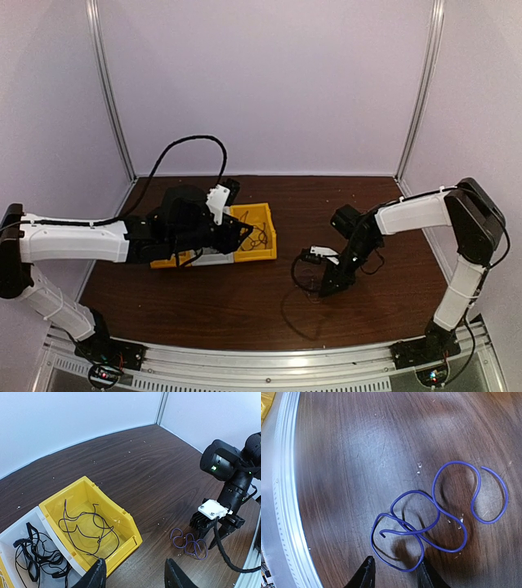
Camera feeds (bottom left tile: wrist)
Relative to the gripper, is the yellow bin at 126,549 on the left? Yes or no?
yes
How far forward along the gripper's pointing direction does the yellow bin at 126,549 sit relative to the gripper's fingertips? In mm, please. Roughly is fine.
116mm
